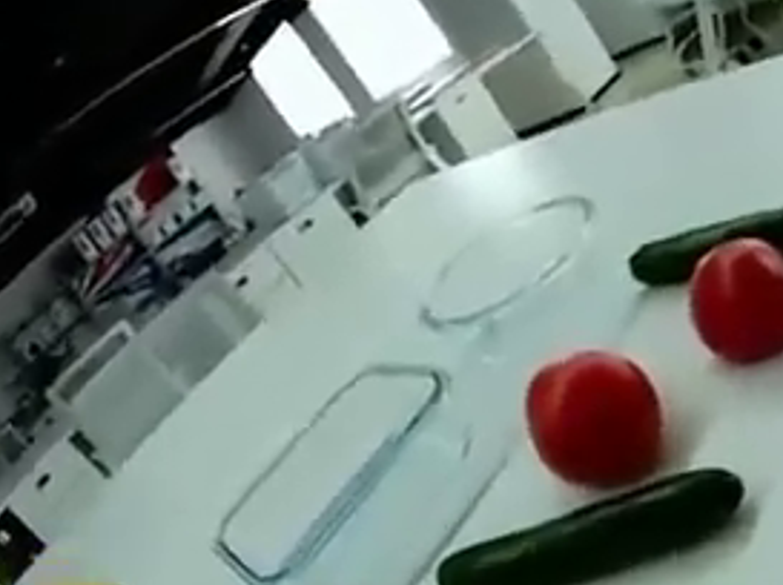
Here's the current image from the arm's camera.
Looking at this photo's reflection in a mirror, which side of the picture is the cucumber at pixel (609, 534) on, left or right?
left
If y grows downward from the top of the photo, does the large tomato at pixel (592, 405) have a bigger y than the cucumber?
no
